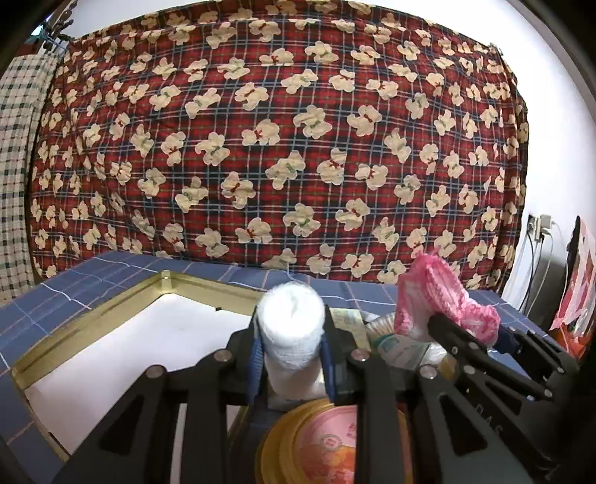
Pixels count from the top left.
the teddy-print blanket near (283, 149) camera depth	16.3 inches.
depth at the spot at (278, 317)	3.7 inches.
the spot at (183, 339) ↔ the blue checked table near (112, 276) distance	10.5 inches.
more distant: the blue checked table near (112, 276) or the spot at (183, 339)	The blue checked table near (112, 276).
additional distance the spot at (357, 115) beyond the gold tray near (112, 317)	7.3 inches.
nearest to cam (the spot at (457, 326)|the spot at (106, 252))	The spot at (457, 326).
camera depth of the spot at (447, 177)	17.9 inches.
the spot at (382, 286) observed depth	20.0 inches.
